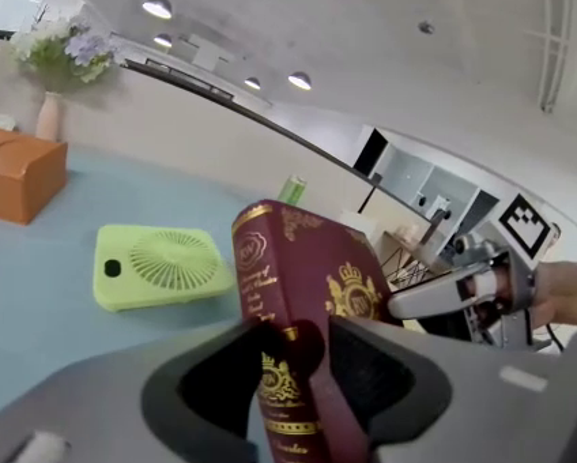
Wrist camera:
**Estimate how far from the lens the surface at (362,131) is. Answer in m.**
In camera coordinates, the surface at (362,131) has a depth of 4.164 m.

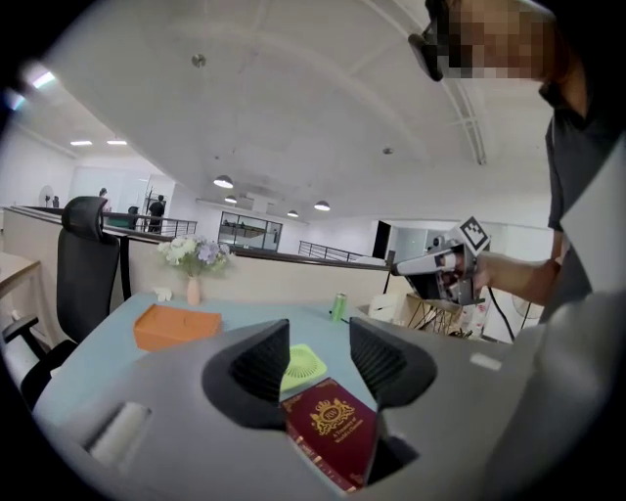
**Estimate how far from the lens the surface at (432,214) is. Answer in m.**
In camera coordinates, the surface at (432,214) has a depth of 2.746 m.

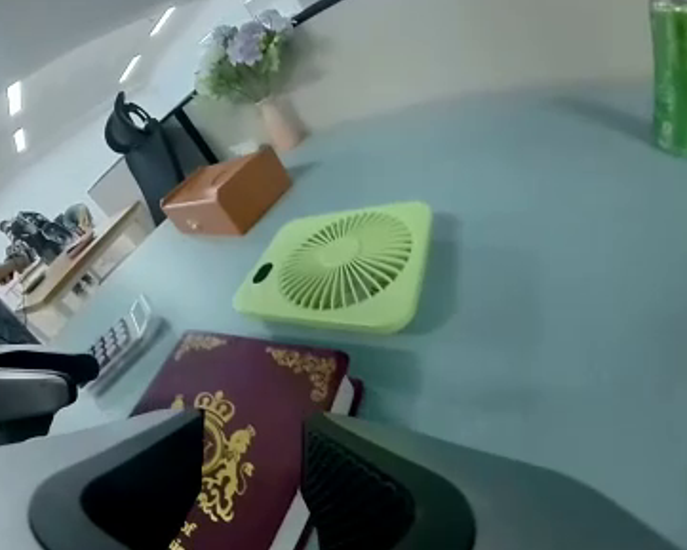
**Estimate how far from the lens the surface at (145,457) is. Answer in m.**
In camera coordinates, the surface at (145,457) has a depth of 0.054 m.

